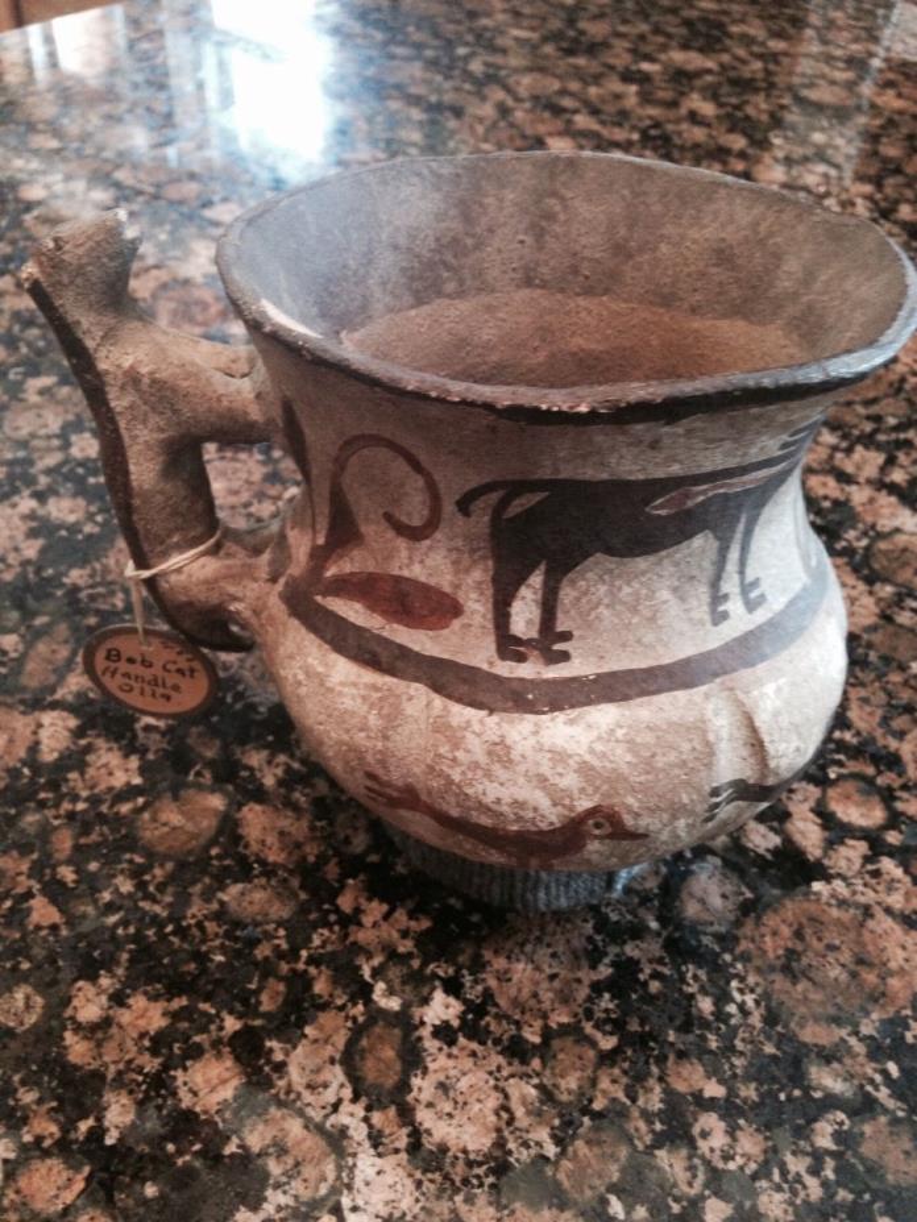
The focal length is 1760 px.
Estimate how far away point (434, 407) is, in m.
0.28
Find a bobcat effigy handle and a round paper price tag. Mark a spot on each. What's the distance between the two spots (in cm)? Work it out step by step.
Bobcat effigy handle: pixel (156, 420), depth ≈ 33.7 cm
Round paper price tag: pixel (150, 670), depth ≈ 38.3 cm
Offset in the image plane ≈ 5.0 cm
Depth offset = 38.3 − 33.7 = 4.6 cm
Straight-line distance = √(offset in the image plane² + depth offset²) = √(5.0² + 4.6²) = 6.8 cm
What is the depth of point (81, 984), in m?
0.35
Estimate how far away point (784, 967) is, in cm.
36.5
